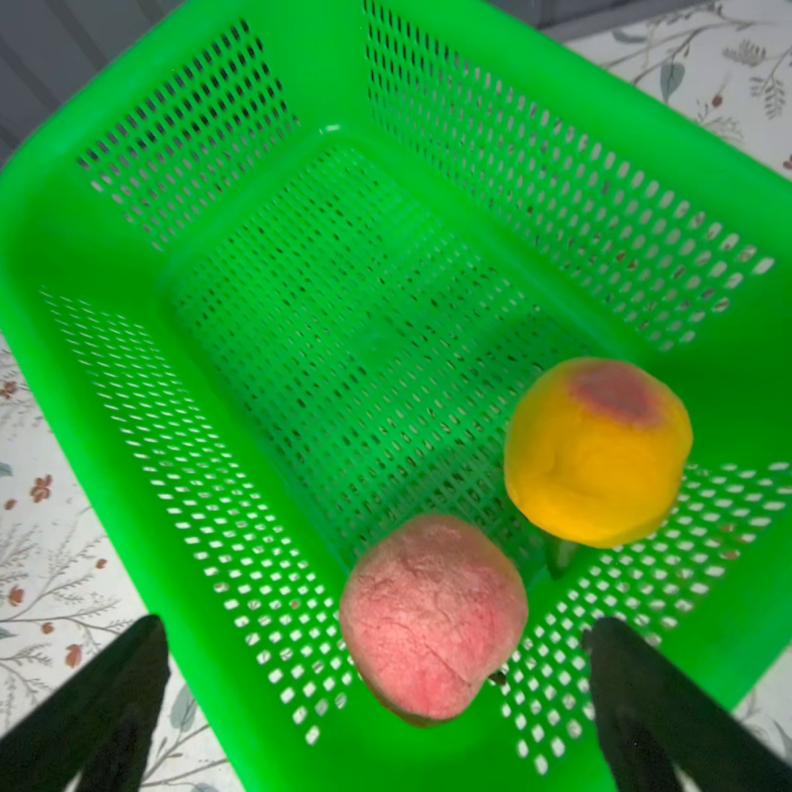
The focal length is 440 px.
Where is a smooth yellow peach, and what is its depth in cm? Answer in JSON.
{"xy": [596, 453], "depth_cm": 16.5}
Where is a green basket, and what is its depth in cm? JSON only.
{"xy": [56, 227], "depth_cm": 24.8}
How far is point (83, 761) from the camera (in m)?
0.070
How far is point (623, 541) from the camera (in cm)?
17.2
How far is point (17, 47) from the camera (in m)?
0.304
